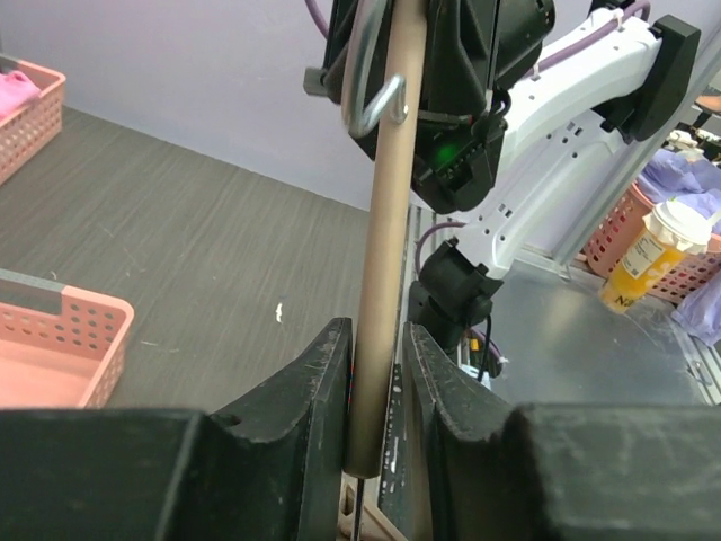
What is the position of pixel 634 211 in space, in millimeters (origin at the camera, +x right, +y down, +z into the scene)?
(464, -100, 799)

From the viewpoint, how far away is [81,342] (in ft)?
1.529

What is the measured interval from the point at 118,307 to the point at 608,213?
803 millimetres

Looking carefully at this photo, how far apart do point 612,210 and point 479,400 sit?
2.961 feet

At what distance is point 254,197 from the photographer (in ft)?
2.497

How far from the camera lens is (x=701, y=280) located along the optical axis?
83.9 cm

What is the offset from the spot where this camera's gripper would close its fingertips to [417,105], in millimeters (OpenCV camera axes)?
(11, -62, -23)

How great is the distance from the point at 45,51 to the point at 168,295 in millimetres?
515

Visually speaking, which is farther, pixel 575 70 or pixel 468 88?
pixel 575 70

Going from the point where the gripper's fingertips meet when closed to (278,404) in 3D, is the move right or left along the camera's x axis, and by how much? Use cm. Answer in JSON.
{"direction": "left", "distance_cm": 1.8}

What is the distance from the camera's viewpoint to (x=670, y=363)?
30.59 inches

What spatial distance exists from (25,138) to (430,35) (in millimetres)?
680

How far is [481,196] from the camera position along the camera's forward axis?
1.144ft

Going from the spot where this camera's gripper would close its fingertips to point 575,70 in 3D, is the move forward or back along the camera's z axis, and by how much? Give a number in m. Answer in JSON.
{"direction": "forward", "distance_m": 0.227}

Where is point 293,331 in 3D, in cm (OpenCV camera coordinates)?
(-8.0, 7.4, 59.1)

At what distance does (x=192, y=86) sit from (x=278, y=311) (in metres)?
0.427

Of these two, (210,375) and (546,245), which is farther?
(546,245)

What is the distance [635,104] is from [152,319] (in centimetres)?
53.5

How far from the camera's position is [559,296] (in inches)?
32.24

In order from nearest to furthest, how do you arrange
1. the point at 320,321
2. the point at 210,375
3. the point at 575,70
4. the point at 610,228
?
the point at 575,70
the point at 210,375
the point at 320,321
the point at 610,228

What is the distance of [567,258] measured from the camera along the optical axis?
87.5 centimetres

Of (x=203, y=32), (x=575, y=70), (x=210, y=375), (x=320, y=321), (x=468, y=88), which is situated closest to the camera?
(x=468, y=88)

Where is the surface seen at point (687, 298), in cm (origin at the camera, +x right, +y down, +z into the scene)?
(59.6, 5.0, 85.3)

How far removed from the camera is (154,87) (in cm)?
80.1

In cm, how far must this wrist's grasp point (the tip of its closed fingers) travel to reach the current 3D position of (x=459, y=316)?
41.5

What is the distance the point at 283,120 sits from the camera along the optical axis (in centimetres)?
80.4

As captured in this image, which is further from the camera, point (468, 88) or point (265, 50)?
point (265, 50)
